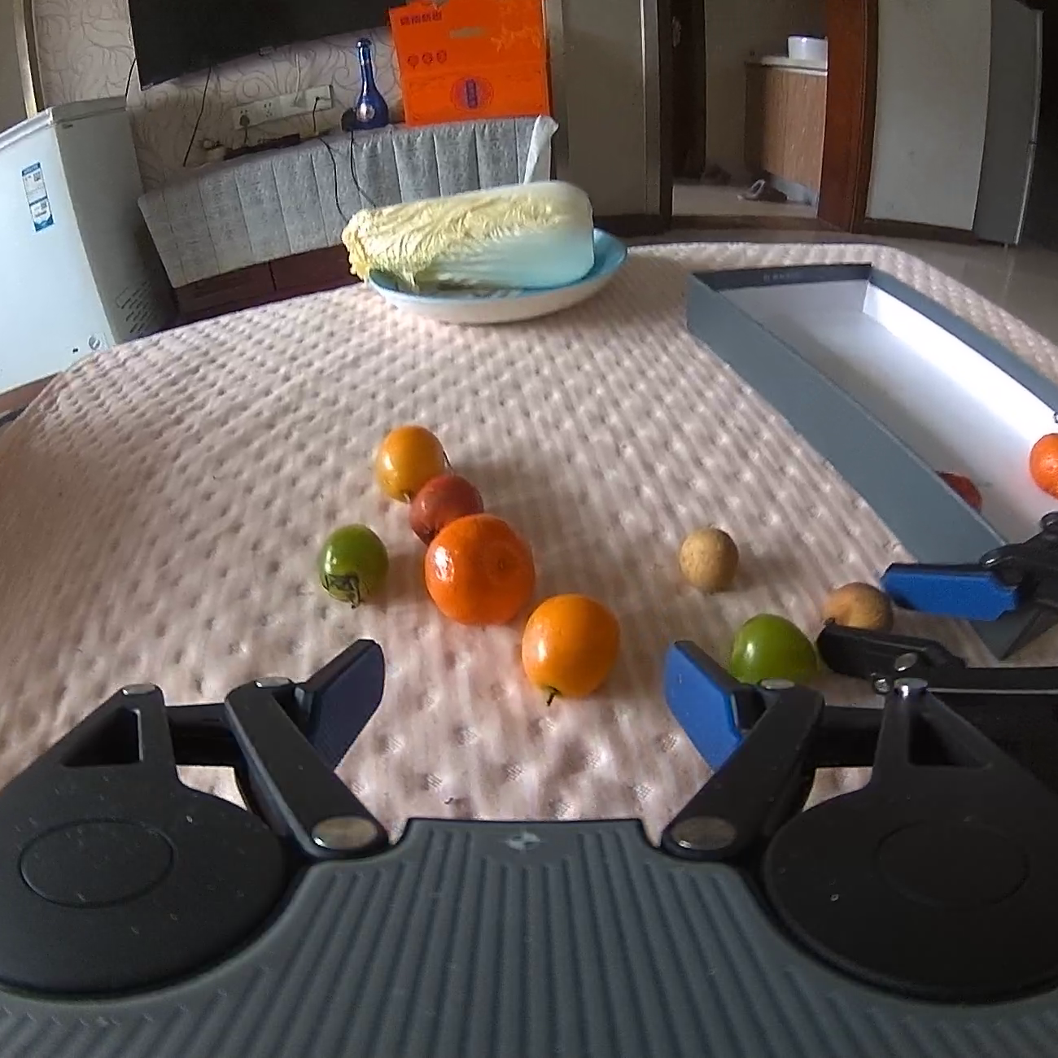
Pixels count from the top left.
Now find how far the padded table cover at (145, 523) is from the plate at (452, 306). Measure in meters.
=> 0.24 m.
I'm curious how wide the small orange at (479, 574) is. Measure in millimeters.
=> 38 mm.
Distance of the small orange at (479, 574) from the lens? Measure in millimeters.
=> 202 mm.
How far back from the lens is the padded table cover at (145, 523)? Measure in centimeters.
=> 28 cm.
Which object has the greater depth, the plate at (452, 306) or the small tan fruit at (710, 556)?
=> The plate.
